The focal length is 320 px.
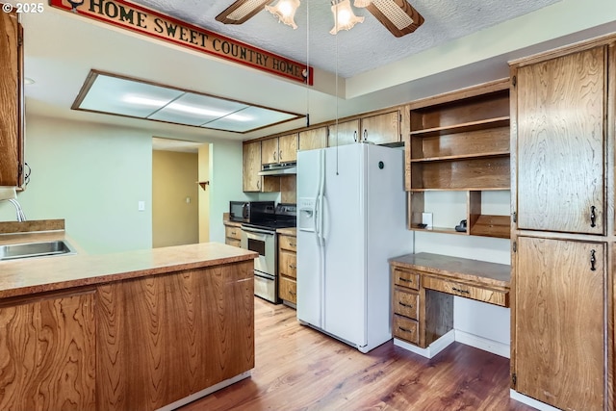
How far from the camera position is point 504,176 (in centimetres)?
258

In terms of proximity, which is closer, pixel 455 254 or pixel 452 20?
pixel 452 20

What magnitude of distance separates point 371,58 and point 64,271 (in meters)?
2.35

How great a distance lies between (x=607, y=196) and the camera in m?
1.71

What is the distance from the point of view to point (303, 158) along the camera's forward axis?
3125mm

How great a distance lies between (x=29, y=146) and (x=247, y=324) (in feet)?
9.67

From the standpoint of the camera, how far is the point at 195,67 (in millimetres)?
2121

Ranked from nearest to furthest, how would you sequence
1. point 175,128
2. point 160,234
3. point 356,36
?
point 356,36 → point 175,128 → point 160,234

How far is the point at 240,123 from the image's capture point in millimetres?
3764

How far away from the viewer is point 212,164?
4656 mm

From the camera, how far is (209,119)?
354 centimetres

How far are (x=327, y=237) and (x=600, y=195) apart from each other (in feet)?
6.01

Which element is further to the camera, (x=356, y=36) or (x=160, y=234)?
(x=160, y=234)

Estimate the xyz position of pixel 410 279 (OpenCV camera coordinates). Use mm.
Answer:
(840, 607, 2643)

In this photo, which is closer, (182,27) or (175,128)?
(182,27)

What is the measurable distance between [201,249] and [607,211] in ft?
7.96

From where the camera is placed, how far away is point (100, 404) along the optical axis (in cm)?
165

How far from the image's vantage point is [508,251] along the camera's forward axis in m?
2.57

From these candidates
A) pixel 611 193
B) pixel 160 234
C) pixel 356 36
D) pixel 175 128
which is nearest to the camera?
pixel 611 193

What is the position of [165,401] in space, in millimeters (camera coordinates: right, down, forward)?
(-826, 1135, 1865)

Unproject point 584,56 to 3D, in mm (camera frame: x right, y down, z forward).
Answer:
(1520, -820, 1772)

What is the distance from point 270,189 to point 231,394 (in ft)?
9.80

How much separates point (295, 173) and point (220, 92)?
187 cm
